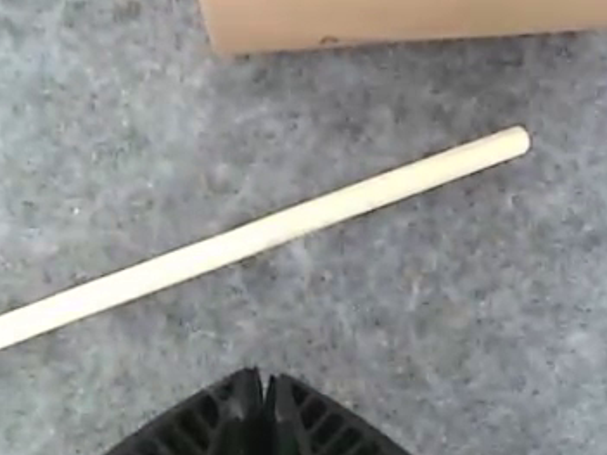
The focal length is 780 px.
Distance of the chopstick at (151,272) from the lens? -> 14.6 centimetres
At what distance from the camera does the spot at (102,284) appear? -> 14.6 centimetres
Tell me if the spot at (282,61) is beyond 8.8 centimetres from the camera. Answer yes or no. -> yes
Can you tell how far the spot at (396,154) is from the camera? -> 16.1 centimetres
Quick one: depth of the spot at (562,211)? -> 16.1 centimetres
How far away does the spot at (30,442) sit from the point where this was shot? -> 14.1 centimetres
For the spot at (308,244) and the spot at (153,429), which is farther from the camera? -> the spot at (308,244)
